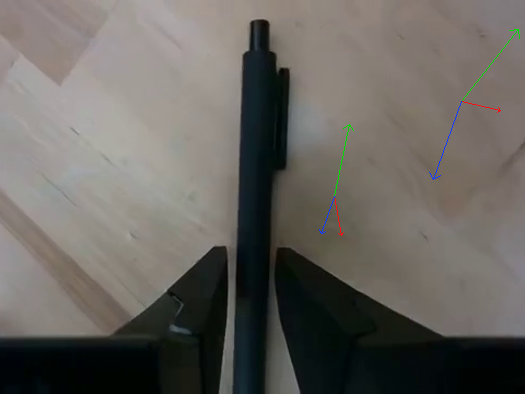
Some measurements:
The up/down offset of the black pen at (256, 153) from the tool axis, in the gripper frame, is 0.034m up.
